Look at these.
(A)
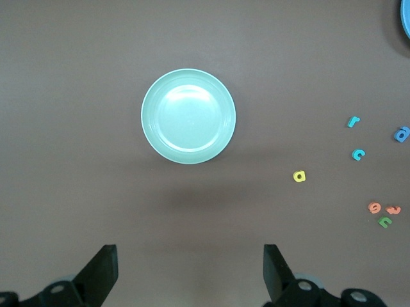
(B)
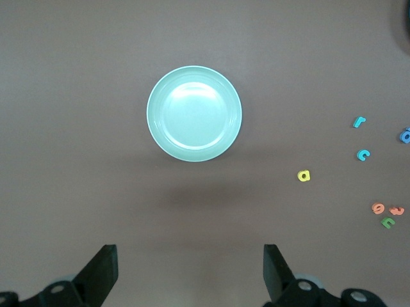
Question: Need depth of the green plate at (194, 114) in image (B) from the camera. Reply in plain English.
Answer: It's roughly 20.9 in from the lens.

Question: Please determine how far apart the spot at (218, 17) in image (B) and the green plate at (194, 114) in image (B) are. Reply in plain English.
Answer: roughly 7.9 in

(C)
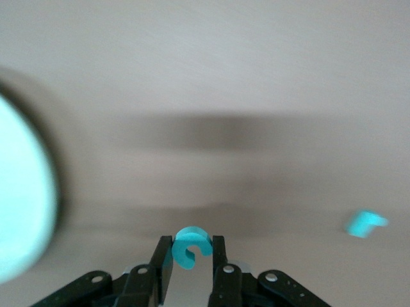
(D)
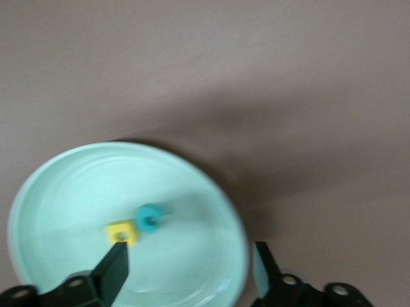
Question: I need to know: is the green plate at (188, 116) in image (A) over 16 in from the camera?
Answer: Yep

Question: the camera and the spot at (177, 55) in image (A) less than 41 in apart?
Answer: Yep

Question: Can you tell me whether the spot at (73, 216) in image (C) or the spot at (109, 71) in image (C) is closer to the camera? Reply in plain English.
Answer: the spot at (109, 71) in image (C)

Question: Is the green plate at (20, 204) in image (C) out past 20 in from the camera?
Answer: Nope

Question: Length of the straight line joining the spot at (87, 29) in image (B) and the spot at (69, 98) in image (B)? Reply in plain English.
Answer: My estimate is 5.7 in.

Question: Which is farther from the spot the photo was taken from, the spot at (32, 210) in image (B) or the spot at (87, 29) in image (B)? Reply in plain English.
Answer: Probably the spot at (32, 210) in image (B).

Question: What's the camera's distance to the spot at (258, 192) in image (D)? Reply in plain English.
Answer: Around 8.1 in.

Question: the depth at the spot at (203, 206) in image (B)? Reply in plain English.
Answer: Around 22.9 in.

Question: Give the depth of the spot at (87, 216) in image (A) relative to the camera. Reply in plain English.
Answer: 22.9 in.

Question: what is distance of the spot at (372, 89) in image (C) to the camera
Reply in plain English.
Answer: Roughly 7.5 in.

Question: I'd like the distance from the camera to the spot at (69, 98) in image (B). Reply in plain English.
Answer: Estimated at 20.7 in.

